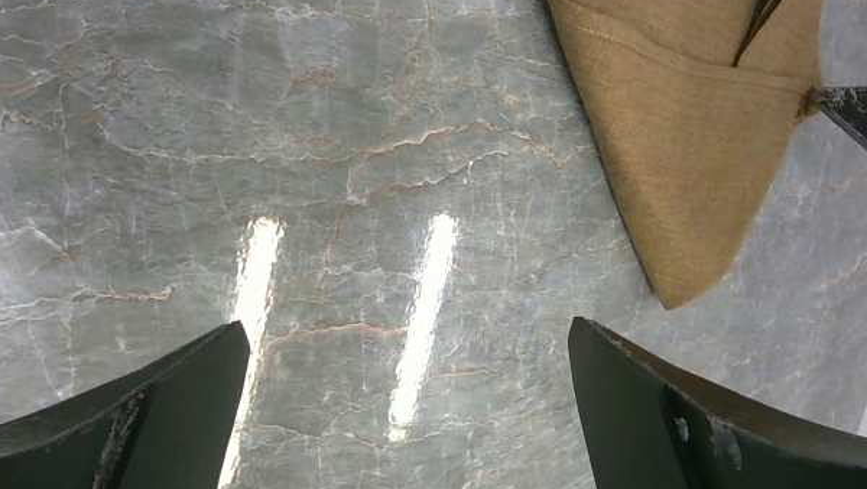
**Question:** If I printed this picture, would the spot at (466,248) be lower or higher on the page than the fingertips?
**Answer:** higher

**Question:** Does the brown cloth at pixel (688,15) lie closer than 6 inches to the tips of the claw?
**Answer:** no

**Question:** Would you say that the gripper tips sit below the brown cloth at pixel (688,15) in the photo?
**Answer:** yes

